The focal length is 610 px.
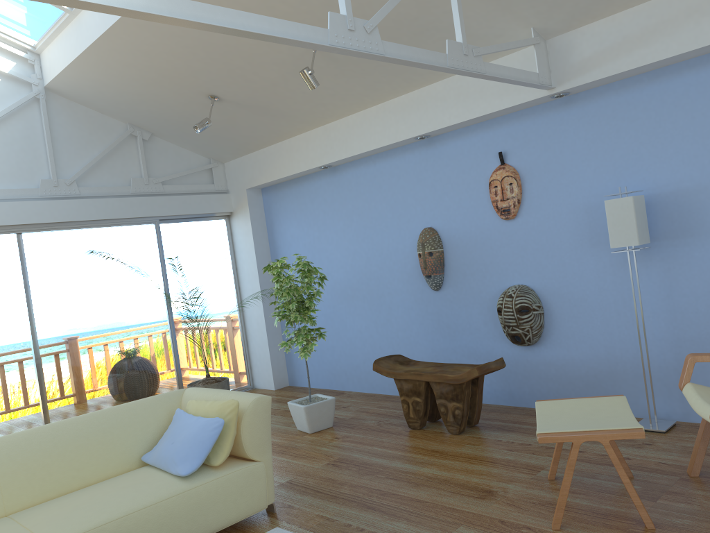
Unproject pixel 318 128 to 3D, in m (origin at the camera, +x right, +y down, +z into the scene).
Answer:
(-0.34, -1.28, 5.71)

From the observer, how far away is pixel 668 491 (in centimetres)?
295

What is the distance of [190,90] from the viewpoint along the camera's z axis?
534cm

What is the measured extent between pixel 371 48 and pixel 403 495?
2.32 metres

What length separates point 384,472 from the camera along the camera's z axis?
3.74 m

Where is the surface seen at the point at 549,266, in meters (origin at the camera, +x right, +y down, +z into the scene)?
(1.40, 0.00, 4.42)

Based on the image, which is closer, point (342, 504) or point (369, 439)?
point (342, 504)

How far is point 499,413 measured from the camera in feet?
15.2

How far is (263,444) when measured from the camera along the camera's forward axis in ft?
10.8

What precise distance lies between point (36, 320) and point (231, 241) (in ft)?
7.24

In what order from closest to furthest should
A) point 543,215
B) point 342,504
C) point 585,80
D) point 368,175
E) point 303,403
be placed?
1. point 342,504
2. point 585,80
3. point 543,215
4. point 303,403
5. point 368,175

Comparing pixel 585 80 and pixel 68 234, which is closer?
pixel 585 80

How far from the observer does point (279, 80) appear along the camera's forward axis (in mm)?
4980

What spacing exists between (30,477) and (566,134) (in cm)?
382

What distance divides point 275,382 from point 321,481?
9.96 ft

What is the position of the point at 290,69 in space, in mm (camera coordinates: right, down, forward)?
(-505, -1535, 4786)

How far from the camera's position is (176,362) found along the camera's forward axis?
20.7ft

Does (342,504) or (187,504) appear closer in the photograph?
(187,504)

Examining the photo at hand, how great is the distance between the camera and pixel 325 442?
451cm

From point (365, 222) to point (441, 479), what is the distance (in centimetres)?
275

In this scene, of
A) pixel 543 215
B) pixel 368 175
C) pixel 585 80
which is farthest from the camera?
pixel 368 175

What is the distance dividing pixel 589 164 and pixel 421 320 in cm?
195

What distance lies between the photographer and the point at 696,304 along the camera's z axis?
3751 mm
